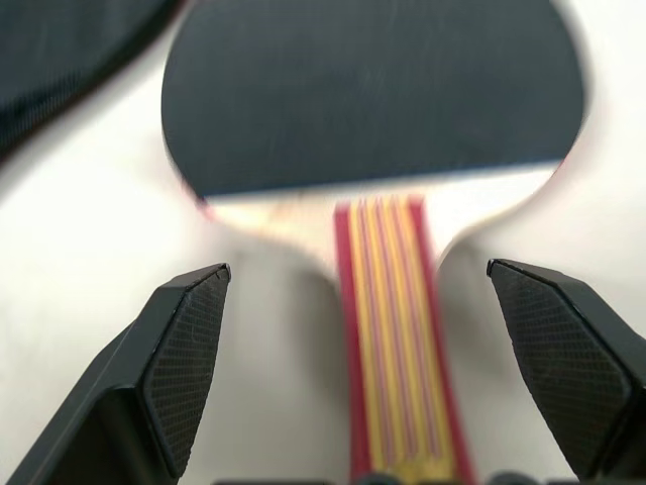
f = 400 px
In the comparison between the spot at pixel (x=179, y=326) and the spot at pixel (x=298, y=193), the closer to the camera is the spot at pixel (x=179, y=326).
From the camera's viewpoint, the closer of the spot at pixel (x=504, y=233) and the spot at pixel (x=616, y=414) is the spot at pixel (x=616, y=414).
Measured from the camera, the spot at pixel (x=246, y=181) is 13.0 cm away.
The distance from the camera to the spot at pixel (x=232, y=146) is 13.6 cm.
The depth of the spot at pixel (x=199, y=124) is 14.1 cm.
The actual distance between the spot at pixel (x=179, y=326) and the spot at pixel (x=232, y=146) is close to 8.1 cm.
